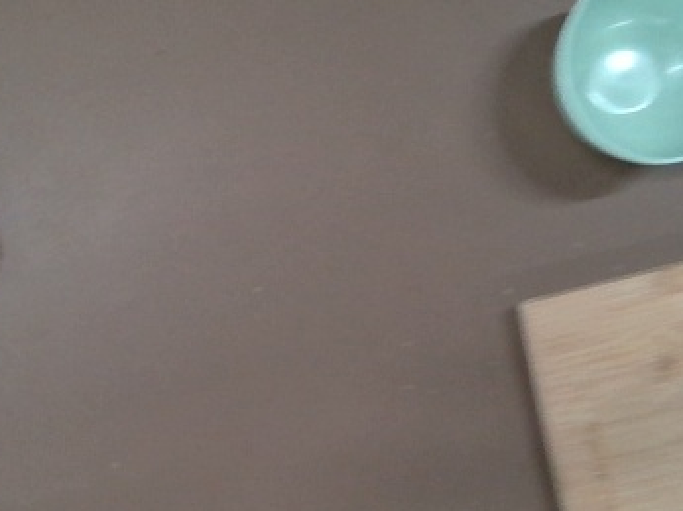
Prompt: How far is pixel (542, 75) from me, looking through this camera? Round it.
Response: around 53 cm

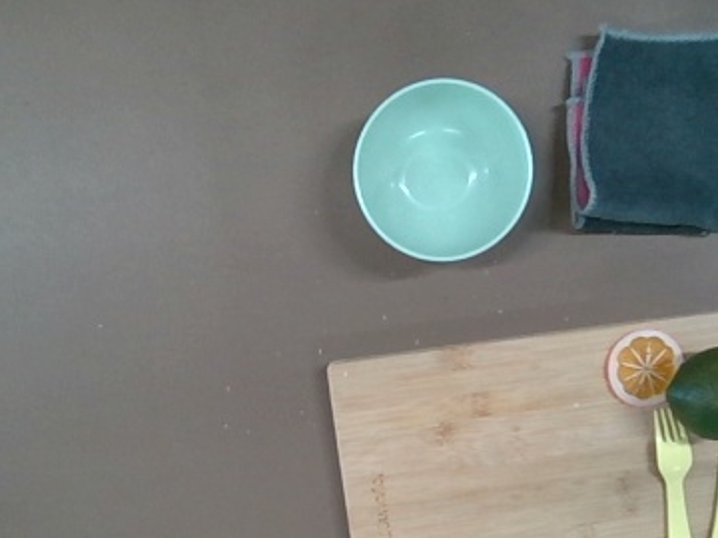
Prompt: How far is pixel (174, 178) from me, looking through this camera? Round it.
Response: around 59 cm

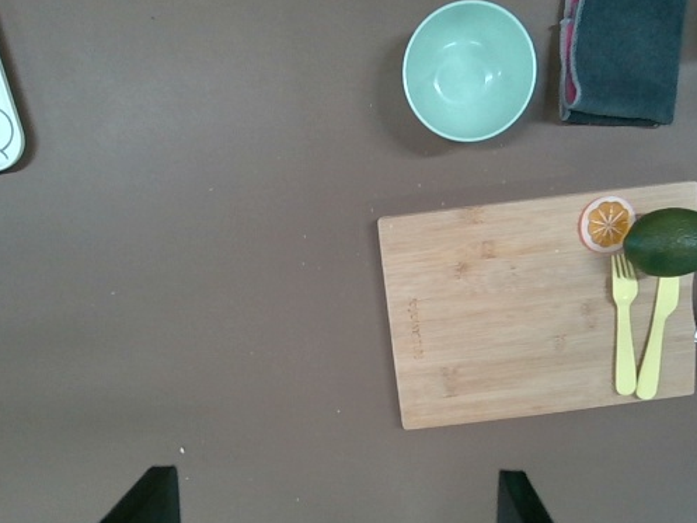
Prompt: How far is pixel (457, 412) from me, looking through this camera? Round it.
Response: around 60 cm

